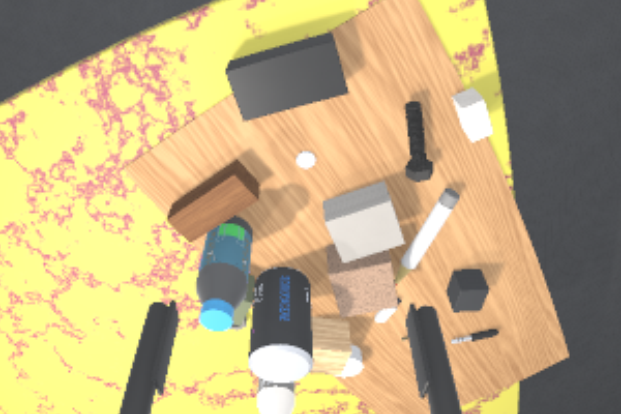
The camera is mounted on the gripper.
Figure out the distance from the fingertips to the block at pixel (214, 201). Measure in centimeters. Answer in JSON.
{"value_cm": 32.5}
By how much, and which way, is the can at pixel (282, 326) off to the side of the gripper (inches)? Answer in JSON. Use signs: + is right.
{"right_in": -0.5}
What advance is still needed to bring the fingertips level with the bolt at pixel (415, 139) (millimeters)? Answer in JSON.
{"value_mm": 287}
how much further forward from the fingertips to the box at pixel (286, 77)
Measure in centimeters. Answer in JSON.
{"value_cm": 27.7}
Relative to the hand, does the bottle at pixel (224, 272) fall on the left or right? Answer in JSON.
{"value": "left"}
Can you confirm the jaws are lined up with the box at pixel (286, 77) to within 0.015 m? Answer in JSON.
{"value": false}
